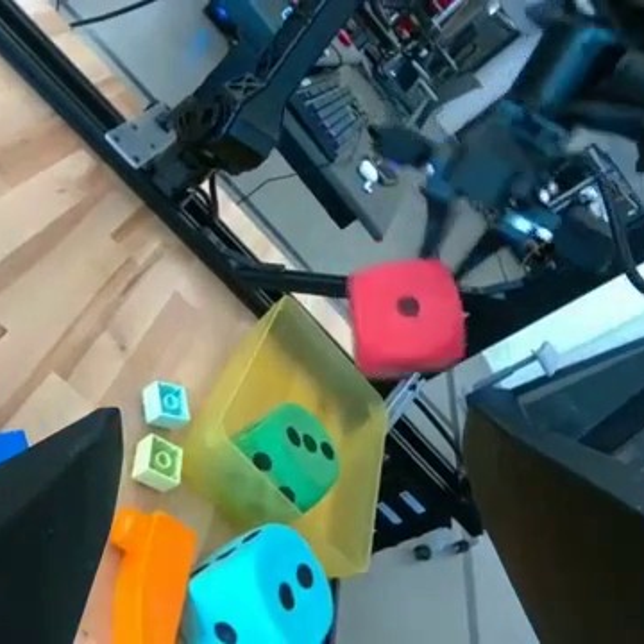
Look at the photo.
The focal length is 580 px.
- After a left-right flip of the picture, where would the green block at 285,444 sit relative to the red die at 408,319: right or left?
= right
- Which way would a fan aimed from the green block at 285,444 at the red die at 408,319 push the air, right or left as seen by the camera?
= right
